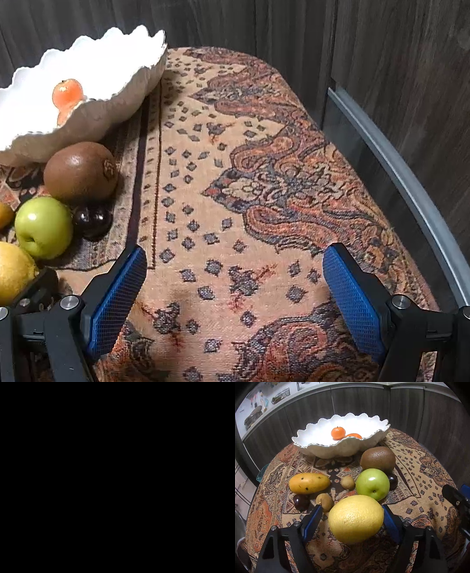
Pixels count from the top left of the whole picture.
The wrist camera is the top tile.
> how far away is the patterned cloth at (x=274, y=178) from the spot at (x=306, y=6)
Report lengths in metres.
That's roughly 0.411 meters.
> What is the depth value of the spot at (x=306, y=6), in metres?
The spot at (x=306, y=6) sits about 0.415 meters away.
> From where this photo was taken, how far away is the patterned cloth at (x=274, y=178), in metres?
The depth is 0.210 meters.
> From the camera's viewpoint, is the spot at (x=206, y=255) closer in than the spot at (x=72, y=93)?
Yes.
